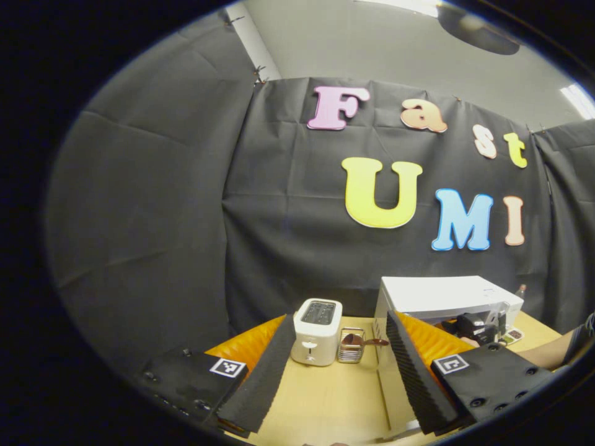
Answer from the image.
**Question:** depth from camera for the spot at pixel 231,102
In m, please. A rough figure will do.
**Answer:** Roughly 0.69 m from the viewpoint.

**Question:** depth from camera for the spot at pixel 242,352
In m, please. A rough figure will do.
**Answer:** Roughly 0.09 m from the viewpoint.

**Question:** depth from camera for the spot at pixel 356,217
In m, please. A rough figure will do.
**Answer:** Roughly 0.75 m from the viewpoint.

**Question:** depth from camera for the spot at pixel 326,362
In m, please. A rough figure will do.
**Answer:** Roughly 0.43 m from the viewpoint.

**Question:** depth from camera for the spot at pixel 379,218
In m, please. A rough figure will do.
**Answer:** Roughly 0.73 m from the viewpoint.

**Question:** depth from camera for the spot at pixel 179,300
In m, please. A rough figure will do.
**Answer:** Roughly 0.56 m from the viewpoint.

